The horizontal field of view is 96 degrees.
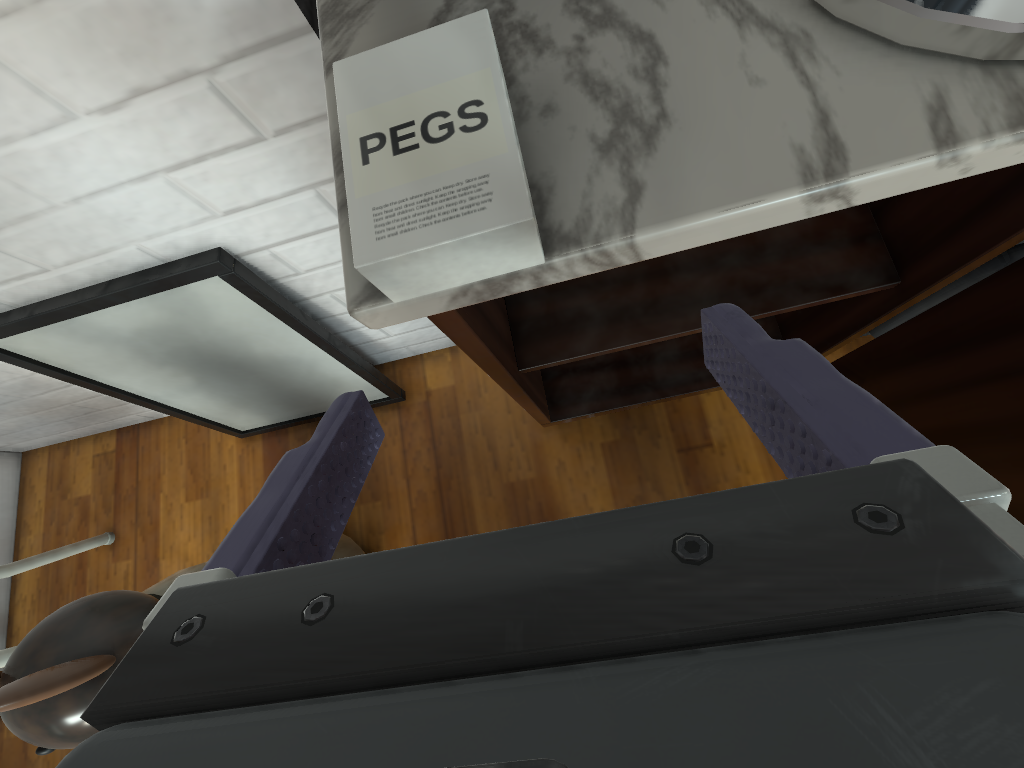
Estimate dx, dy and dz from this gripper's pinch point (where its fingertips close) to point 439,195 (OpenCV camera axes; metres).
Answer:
(-0.033, -0.068, 0.021)

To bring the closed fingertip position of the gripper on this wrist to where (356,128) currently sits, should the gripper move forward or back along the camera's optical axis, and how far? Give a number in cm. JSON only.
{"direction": "forward", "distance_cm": 3.5}

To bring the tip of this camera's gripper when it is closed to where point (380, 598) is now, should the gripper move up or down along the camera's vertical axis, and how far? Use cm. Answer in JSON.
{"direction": "down", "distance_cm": 3.1}

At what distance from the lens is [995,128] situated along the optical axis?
6.81 inches

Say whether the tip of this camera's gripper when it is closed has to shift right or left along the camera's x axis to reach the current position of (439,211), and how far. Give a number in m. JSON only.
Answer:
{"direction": "left", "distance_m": 0.033}

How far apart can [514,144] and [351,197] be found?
0.067 meters

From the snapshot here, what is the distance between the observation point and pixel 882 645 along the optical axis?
42 millimetres

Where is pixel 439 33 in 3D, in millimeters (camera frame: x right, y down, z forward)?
(-30, -144, 190)

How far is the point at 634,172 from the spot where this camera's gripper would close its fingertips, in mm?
110

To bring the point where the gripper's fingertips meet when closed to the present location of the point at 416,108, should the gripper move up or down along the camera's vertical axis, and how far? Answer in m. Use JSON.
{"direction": "up", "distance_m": 0.108}

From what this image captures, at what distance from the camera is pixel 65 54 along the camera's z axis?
0.313 m

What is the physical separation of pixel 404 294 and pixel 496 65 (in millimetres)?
97

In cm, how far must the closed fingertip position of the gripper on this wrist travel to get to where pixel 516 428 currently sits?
77.7

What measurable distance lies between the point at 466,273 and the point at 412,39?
0.100 m

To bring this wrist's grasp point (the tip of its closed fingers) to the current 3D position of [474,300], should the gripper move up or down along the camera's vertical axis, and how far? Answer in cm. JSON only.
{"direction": "up", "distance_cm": 3.7}

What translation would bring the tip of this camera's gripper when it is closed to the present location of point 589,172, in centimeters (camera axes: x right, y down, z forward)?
(2.8, -9.0, 5.0)

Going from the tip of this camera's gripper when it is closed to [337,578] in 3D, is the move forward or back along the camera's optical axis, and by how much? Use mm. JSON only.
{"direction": "back", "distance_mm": 85}

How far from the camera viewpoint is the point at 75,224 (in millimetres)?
462

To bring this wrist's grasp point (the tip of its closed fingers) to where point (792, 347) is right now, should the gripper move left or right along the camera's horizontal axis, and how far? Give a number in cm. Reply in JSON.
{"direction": "right", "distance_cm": 6.0}

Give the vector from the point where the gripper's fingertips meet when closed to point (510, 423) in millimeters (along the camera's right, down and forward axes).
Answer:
(-9, 82, 776)
